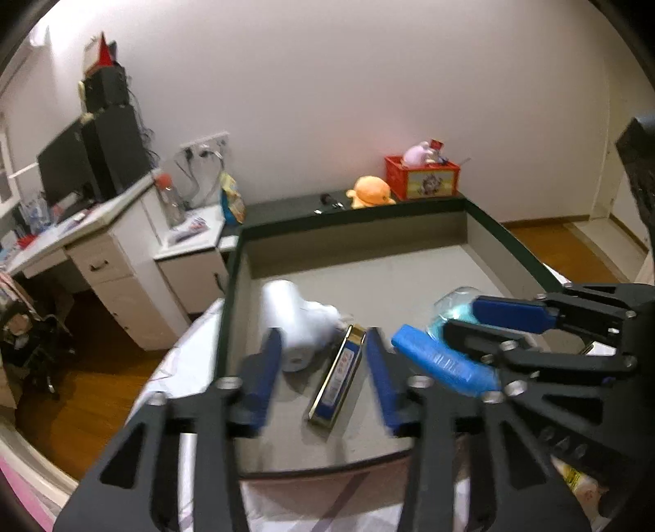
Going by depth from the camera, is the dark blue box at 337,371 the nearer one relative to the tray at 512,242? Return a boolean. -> true
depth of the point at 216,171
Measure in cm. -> 106.7 centimetres
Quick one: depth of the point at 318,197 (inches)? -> 46.5 inches
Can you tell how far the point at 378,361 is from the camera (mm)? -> 96 millimetres
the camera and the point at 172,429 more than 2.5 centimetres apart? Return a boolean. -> true
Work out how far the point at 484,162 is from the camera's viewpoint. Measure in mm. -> 1202 millimetres
